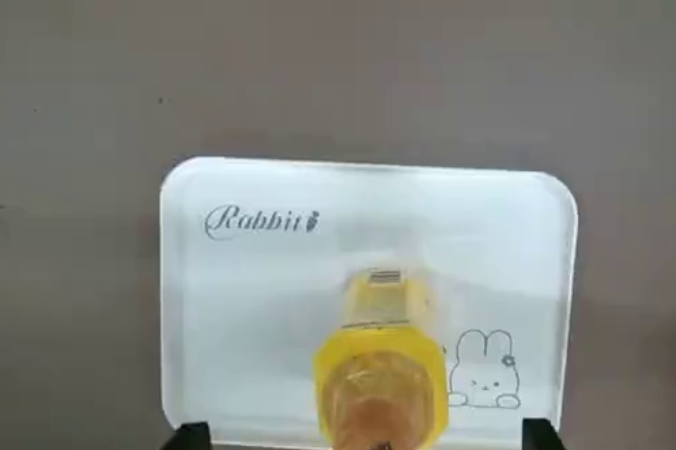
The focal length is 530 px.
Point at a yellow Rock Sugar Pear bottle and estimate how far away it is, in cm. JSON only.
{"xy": [374, 379], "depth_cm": 21.3}
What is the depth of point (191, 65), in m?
0.39
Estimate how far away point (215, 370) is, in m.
0.41
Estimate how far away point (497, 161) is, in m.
0.39
